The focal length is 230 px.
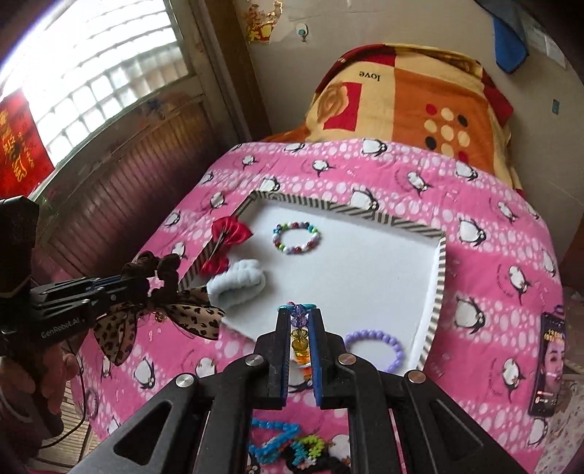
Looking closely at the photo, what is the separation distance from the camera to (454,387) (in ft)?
0.584

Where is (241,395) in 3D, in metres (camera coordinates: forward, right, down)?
(0.060, -0.017, 0.043)

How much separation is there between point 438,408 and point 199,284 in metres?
0.337

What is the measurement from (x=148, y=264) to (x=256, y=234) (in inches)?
8.26

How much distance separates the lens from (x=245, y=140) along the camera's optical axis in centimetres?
76.0

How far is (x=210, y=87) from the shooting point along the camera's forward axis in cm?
53.6

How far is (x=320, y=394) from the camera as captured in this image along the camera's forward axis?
6.7cm

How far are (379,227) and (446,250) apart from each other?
0.368ft

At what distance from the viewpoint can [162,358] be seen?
26.8 cm

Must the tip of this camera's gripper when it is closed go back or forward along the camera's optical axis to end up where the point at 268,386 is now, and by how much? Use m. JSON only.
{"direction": "back", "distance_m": 0.059}

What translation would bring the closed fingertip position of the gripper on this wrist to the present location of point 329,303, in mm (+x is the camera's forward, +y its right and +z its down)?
(147, 43, 20)

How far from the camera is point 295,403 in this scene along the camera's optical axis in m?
0.212

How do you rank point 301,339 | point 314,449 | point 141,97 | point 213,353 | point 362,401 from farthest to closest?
1. point 141,97
2. point 213,353
3. point 314,449
4. point 301,339
5. point 362,401

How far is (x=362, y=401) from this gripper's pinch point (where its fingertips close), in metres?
0.075

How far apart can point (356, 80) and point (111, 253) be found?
30.55 inches

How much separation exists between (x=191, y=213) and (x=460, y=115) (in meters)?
0.649

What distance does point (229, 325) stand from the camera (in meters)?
0.284

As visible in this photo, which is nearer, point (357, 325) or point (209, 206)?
point (357, 325)

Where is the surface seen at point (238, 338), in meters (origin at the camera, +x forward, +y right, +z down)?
(0.272, -0.072, 0.103)

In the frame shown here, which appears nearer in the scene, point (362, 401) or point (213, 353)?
point (362, 401)

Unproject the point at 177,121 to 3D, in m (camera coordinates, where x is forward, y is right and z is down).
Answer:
(0.502, -0.341, -0.399)

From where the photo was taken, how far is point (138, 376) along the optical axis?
254 mm

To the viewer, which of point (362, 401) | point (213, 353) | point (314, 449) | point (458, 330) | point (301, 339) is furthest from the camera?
point (213, 353)

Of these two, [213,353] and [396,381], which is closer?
[396,381]

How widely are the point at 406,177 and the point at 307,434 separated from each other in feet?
1.376

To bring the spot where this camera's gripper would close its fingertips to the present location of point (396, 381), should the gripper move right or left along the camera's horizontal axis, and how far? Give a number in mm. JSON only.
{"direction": "right", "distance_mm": 38}

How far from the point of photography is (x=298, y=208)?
375 millimetres
